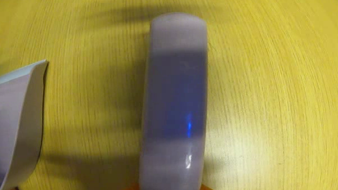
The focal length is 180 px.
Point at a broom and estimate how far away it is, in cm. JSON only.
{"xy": [173, 117], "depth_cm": 9.7}
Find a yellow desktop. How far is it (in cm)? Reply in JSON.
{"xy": [308, 73], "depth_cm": 14.1}
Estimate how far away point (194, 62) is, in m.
0.100
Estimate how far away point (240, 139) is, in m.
0.138
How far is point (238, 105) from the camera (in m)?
0.141
